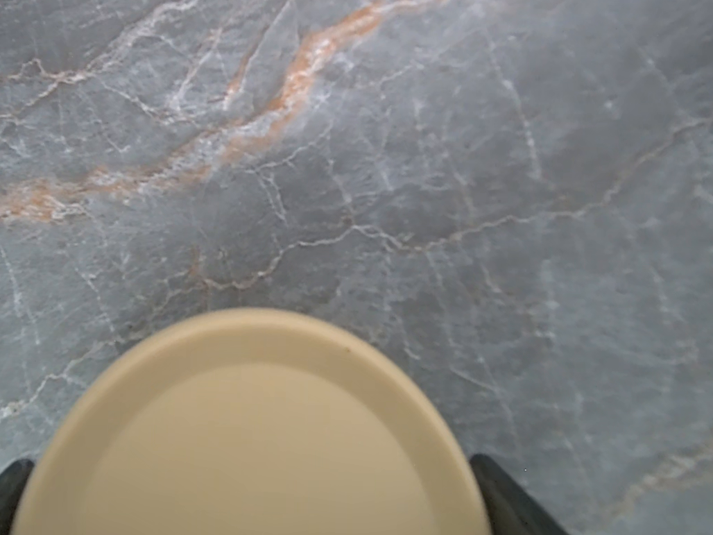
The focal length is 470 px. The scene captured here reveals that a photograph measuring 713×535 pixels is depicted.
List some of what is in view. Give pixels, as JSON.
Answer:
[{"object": "tan lid", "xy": [231, 523]}]

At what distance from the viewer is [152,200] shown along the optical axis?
10.8 centimetres

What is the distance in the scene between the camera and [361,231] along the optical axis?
110 millimetres

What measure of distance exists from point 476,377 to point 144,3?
117 millimetres

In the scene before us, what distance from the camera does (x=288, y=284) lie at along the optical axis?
0.11 m

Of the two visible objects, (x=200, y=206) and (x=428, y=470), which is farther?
(x=200, y=206)

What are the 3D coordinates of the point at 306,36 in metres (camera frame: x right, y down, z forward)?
(-0.013, -0.053, 0.110)

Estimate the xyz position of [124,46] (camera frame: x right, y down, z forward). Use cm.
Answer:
(-6.1, -5.4, 10.8)

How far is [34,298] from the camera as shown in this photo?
10.7 centimetres

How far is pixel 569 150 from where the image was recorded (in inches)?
4.42

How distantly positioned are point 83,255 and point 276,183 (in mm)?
53

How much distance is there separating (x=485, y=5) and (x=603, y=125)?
36mm

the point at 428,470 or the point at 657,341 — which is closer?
the point at 428,470

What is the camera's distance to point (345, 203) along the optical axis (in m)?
0.11

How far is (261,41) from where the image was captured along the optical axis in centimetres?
11.0

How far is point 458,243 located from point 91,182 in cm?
9.1

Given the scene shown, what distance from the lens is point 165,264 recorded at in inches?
4.26
